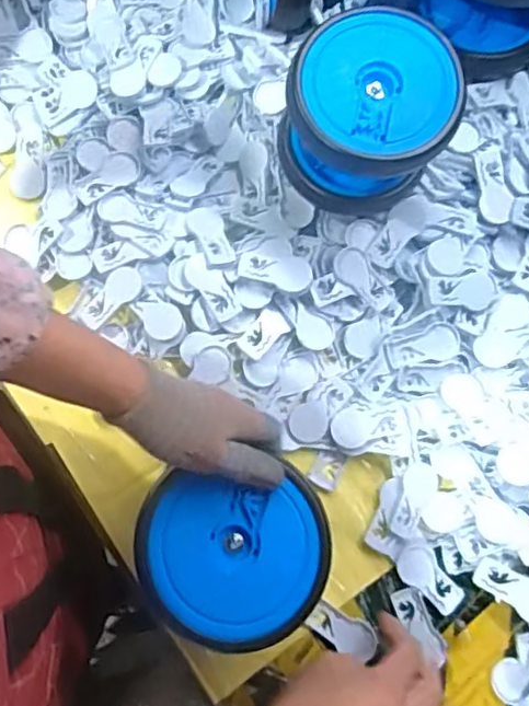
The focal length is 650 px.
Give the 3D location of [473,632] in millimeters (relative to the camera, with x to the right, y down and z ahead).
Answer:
(174, 233, 581)

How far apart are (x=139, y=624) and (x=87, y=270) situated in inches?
31.75

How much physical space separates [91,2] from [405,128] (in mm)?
337

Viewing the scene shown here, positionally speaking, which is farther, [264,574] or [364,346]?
[364,346]

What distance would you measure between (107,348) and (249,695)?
12.81 inches

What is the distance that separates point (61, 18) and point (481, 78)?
403 millimetres

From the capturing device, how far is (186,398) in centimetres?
42.6

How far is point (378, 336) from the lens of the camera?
1.961 ft

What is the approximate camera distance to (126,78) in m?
0.583

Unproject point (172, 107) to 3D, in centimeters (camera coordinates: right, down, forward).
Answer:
(-8.8, -23.4, 59.6)

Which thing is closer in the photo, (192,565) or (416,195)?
(192,565)

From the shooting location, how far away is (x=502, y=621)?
585 mm

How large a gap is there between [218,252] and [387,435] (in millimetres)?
216

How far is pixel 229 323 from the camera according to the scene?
57.9 cm

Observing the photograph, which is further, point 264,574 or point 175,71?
point 175,71

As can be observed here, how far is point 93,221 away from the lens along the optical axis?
57.9 centimetres

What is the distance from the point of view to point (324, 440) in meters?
0.582

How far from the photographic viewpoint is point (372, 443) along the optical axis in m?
0.575

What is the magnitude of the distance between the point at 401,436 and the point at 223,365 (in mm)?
165

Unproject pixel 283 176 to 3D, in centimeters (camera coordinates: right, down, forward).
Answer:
(1.7, -16.7, 60.2)

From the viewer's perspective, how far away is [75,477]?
1.833ft
